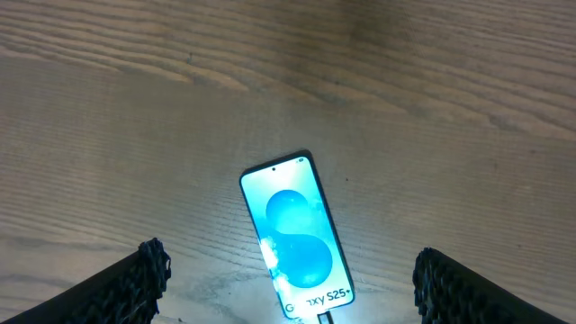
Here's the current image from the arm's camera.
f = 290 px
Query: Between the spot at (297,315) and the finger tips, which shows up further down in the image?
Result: the spot at (297,315)
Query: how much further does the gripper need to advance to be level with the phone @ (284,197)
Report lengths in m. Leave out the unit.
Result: 0.174
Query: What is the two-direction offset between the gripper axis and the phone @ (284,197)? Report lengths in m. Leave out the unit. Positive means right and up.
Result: [-0.005, -0.087]
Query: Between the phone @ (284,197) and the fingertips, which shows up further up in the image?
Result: the phone @ (284,197)
